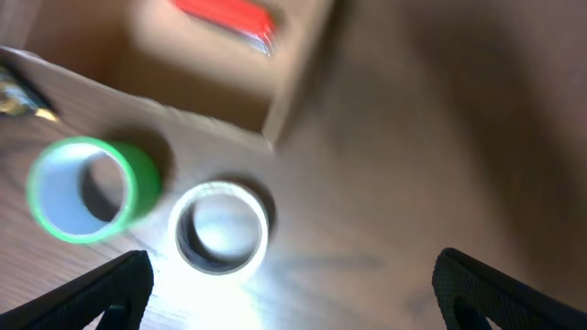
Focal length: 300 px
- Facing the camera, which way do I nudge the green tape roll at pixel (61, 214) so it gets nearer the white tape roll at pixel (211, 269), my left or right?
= left
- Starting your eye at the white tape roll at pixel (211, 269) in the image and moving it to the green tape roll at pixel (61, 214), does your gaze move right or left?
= left
